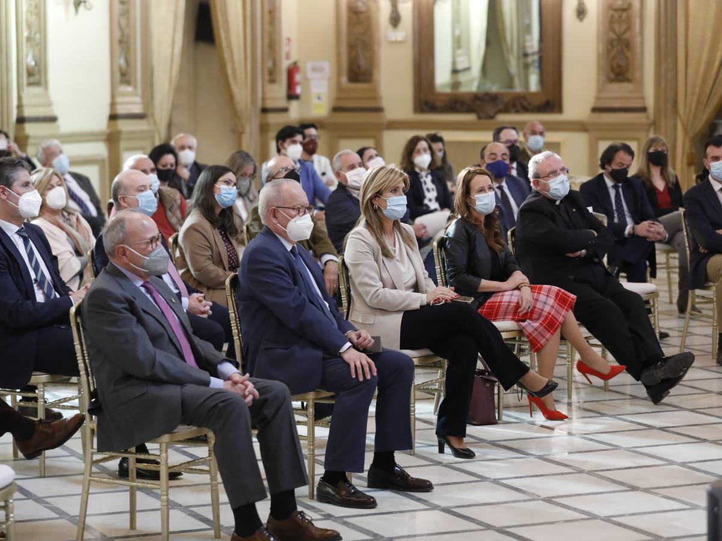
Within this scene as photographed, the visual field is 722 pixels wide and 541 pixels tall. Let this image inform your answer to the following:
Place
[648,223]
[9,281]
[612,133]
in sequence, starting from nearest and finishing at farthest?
1. [9,281]
2. [648,223]
3. [612,133]

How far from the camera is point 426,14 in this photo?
23.8 m

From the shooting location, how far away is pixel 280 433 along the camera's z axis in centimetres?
705

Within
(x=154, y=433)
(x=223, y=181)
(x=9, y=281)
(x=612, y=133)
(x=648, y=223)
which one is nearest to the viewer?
(x=154, y=433)

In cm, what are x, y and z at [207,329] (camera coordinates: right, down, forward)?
(-72, 28, 987)

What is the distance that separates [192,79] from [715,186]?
1111 cm

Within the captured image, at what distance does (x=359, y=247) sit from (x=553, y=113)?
47.9ft

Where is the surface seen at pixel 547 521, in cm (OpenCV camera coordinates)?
(67, 89, 743)

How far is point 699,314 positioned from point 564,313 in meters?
3.87

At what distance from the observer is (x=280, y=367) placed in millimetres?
7862

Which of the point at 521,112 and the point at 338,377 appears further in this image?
the point at 521,112

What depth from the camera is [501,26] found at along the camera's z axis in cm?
2362

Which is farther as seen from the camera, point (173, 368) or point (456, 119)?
point (456, 119)

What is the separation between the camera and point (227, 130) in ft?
75.9

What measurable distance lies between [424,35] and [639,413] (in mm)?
13937

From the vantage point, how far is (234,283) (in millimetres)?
8256

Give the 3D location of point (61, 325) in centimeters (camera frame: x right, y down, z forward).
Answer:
(-123, 23, 860)

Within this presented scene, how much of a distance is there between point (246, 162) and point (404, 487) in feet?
16.5

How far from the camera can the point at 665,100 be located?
2237 cm

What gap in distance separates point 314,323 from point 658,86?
49.4 ft

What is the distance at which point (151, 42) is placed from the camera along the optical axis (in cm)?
1973

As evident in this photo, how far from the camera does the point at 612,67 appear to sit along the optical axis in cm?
2259

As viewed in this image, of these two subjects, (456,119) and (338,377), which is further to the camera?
(456,119)
